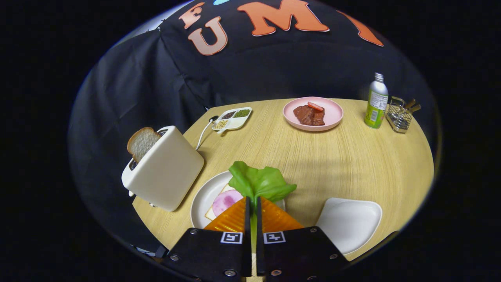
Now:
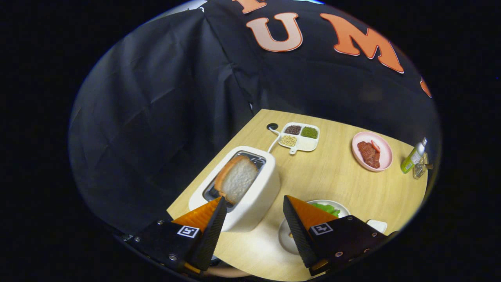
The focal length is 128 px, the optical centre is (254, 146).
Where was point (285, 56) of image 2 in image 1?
[221, 55]
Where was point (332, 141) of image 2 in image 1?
[265, 115]
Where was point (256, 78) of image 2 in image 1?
[204, 82]
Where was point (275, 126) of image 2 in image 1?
[216, 117]
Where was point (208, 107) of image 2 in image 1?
[168, 115]
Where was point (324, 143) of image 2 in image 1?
[256, 119]
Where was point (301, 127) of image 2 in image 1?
[236, 111]
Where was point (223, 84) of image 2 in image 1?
[178, 93]
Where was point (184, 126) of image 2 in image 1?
hidden
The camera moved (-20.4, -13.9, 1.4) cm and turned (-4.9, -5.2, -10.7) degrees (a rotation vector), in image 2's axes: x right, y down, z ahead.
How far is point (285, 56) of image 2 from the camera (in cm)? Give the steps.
Same point in image 1: (221, 55)
Lens distortion: too large to triangulate
Depth ≈ 51.1 cm
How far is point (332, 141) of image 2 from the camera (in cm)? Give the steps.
Same point in image 1: (265, 115)
Lens distortion: too large to triangulate
Depth ≈ 46.0 cm
